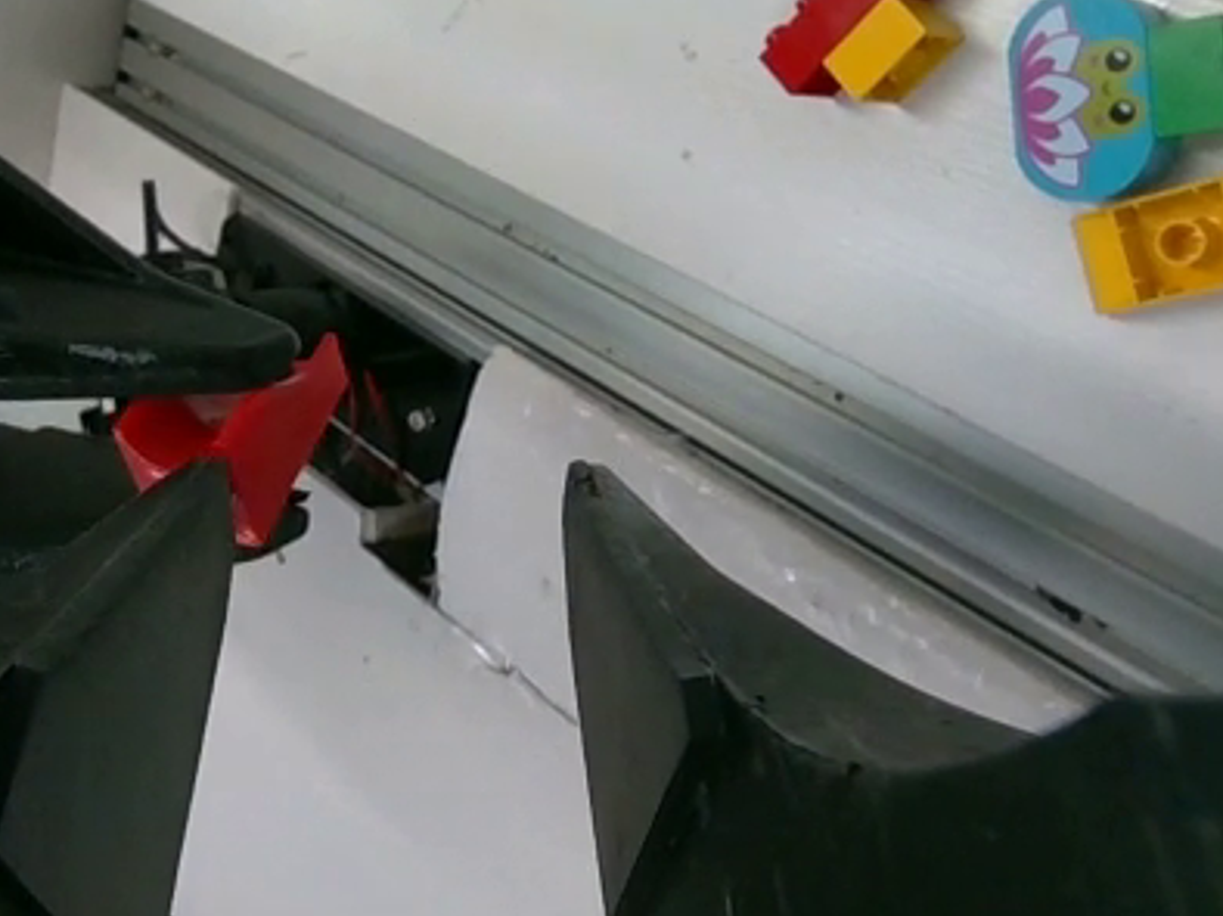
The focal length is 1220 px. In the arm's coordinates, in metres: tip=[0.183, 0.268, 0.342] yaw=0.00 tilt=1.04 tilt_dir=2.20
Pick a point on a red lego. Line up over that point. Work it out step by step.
Red lego: pixel (234, 439)
Where the gripper would land: (1179, 324)
Error right in the image ≈ -0.017 m
Error up in the image ≈ 0.005 m (measured parallel to the ground, though from here the point appears below the landing spot)
Image right, in the arm's axes = (cos(yaw), sin(yaw)) = (cos(0.00), sin(0.00)) = (1.000, 0.000)
Image up, in the arm's axes = (-sin(yaw), cos(yaw)) = (0.000, 1.000)
Move = error right * image right + error up * image up = -0.017 * (1.000, 0.000) + 0.005 * (0.000, 1.000) = (-0.017, 0.005) m
New position = tip + move = (0.183, 0.268) + (-0.017, 0.005) = (0.166, 0.273) m
Distance to move = sqrt((-0.017)^2 + 0.005^2) = 0.018 m
Lined up already (within 0.02 m)? 0.018 < 0.02, so yes
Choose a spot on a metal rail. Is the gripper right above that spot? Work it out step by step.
Metal rail: pixel (814, 423)
Where the gripper would land: (1179, 324)
Error right in the image ≈ -0.126 m
Error up in the image ≈ -0.047 m
Image right, in the arm's axes = (cos(yaw), sin(yaw)) = (cos(0.00), sin(0.00)) = (1.000, 0.000)
Image up, in the arm's axes = (-sin(yaw), cos(yaw)) = (0.000, 1.000)
Move = error right * image right + error up * image up = -0.126 * (1.000, 0.000) + (-0.047) * (0.000, 1.000) = (-0.126, -0.047) m
New position = tip + move = (0.183, 0.268) + (-0.126, -0.047) = (0.057, 0.221) m
Distance to move = sqrt((-0.126)^2 + (-0.047)^2) = 0.134 m
Lined up (within 0.02 m)? 0.134 >= 0.02, so no
